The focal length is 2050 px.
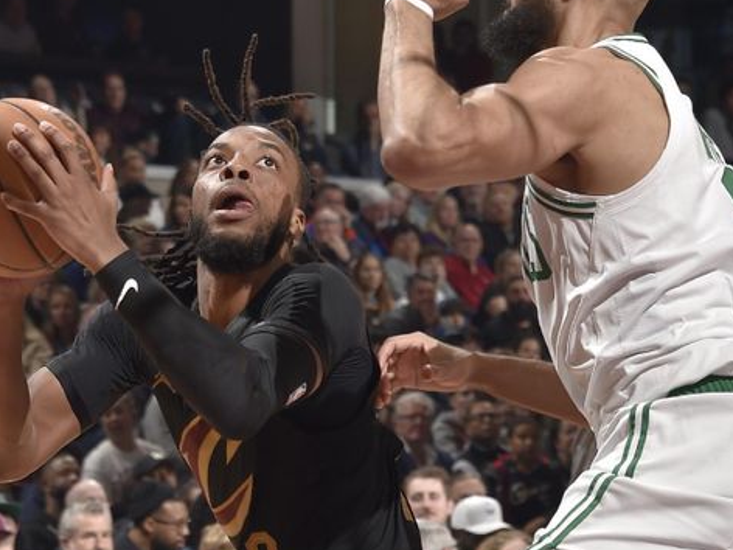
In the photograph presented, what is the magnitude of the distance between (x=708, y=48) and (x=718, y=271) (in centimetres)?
1487

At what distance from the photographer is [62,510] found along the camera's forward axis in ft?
29.4

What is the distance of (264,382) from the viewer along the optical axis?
140 inches

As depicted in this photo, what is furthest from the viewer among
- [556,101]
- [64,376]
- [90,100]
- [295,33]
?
[295,33]

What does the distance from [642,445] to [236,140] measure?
1.08 metres

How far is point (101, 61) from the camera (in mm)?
16301

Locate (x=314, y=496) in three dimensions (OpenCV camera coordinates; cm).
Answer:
(-10, 42, 387)

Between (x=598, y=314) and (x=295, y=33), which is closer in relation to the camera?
(x=598, y=314)

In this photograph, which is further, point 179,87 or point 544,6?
point 179,87

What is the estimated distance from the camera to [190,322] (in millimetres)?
3484

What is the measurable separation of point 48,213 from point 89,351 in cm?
73

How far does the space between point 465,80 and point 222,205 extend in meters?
13.1

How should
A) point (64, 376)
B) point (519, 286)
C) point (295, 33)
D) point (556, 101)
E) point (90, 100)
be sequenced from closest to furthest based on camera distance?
point (556, 101) → point (64, 376) → point (519, 286) → point (90, 100) → point (295, 33)

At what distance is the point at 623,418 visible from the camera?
137 inches

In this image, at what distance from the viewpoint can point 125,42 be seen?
54.7 feet

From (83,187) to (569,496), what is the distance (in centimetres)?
99

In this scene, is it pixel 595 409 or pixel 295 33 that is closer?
pixel 595 409

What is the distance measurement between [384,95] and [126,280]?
0.54m

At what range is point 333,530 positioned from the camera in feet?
12.7

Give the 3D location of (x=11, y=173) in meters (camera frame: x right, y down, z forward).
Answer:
(-0.64, -0.18, 3.67)

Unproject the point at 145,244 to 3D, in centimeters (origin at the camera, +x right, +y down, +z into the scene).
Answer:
(-117, -16, 1081)

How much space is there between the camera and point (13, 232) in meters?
3.78

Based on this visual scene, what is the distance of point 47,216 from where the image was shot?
351cm
